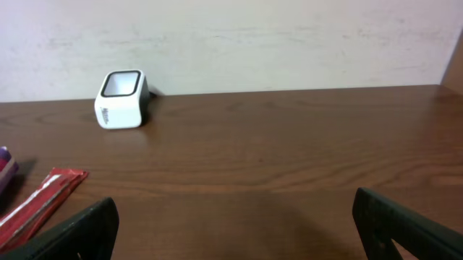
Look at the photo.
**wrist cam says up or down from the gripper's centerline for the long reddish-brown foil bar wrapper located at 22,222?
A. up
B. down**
B.

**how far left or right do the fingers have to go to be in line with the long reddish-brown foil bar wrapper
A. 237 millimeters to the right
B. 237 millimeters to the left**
B.

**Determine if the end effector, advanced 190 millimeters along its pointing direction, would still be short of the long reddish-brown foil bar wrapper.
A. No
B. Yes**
A.

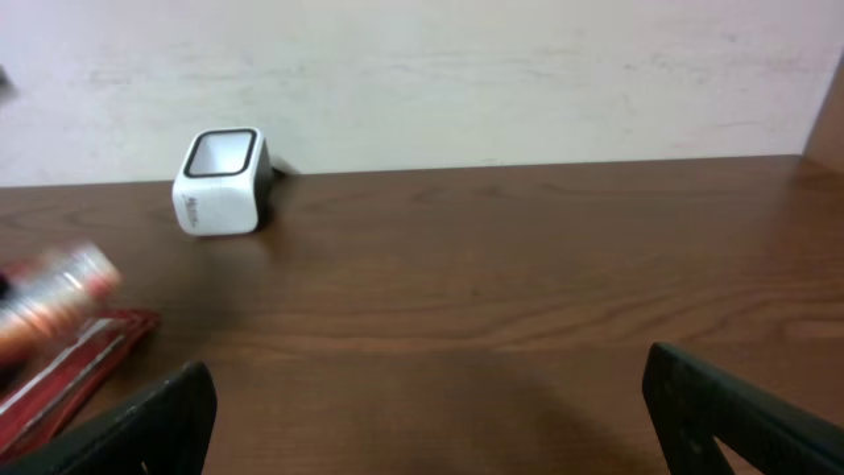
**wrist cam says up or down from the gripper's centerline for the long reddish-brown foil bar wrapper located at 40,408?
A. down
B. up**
A.

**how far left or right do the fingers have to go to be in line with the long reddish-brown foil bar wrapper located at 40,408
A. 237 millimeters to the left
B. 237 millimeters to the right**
A.

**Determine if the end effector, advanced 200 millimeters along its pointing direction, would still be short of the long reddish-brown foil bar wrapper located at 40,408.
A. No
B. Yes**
A.

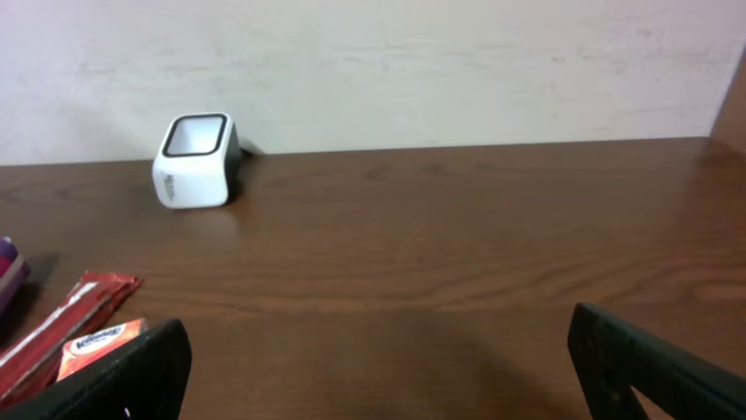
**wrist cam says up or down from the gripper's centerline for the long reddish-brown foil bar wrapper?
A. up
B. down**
B.

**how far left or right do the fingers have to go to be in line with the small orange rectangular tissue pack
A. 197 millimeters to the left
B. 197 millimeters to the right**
A.

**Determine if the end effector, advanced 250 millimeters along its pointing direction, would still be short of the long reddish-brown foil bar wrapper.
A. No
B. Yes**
A.

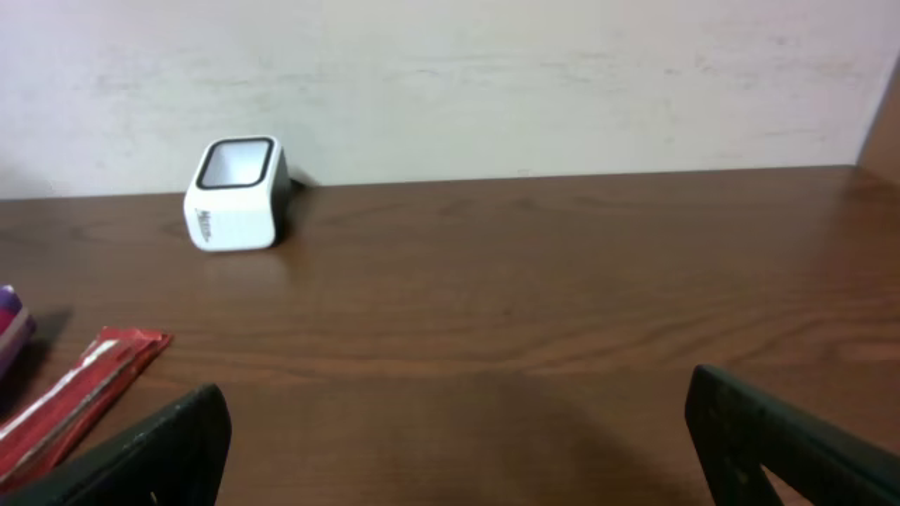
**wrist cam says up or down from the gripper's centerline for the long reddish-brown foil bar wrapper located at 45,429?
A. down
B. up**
A.

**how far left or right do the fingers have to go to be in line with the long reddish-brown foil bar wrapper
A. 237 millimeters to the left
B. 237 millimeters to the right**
A.

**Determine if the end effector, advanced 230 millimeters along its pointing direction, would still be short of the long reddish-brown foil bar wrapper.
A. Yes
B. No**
B.

